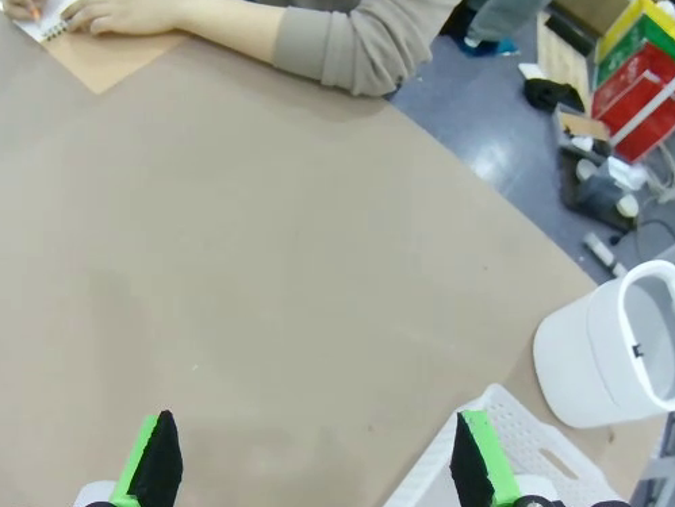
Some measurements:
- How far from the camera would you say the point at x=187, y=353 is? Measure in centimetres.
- That's 40.2 centimetres.
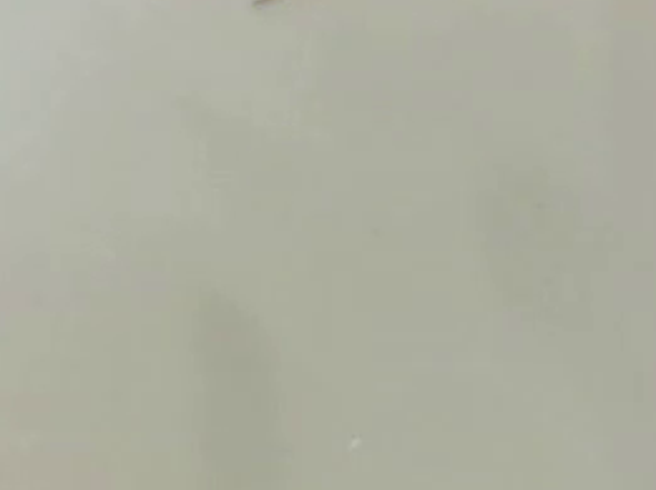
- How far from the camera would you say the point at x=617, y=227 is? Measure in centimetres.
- That's 47.2 centimetres.
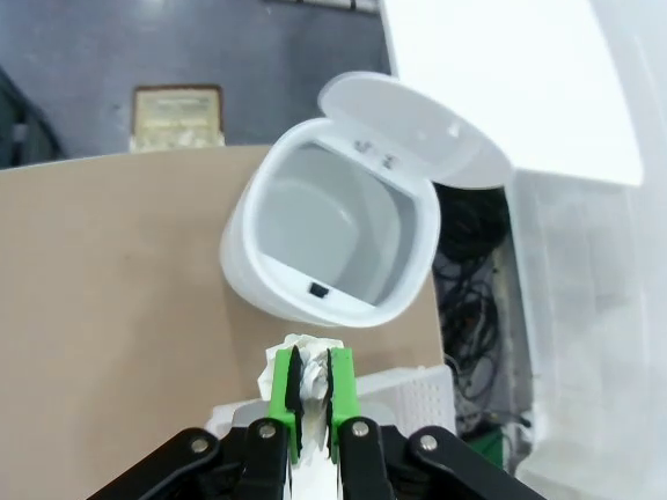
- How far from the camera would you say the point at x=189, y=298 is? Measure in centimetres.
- That's 35.4 centimetres.
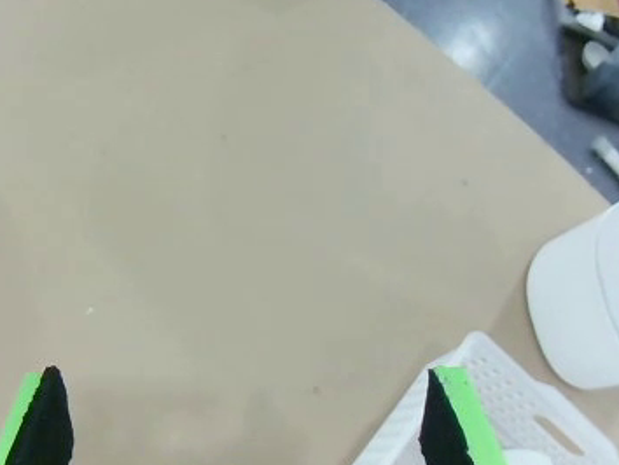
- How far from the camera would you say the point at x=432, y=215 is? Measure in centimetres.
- That's 49.1 centimetres.
